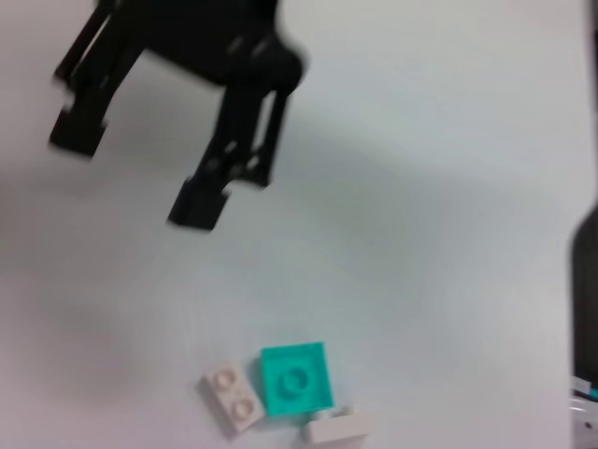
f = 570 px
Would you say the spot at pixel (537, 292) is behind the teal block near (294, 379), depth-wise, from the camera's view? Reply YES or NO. YES.
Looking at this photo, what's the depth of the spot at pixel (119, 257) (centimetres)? 29.1cm or so.
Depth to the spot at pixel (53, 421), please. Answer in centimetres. Roughly 25.5cm.
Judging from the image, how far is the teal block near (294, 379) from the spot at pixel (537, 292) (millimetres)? Just about 152mm.
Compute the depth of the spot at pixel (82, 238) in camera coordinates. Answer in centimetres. Around 29.2cm.
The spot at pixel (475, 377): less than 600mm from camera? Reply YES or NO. YES.
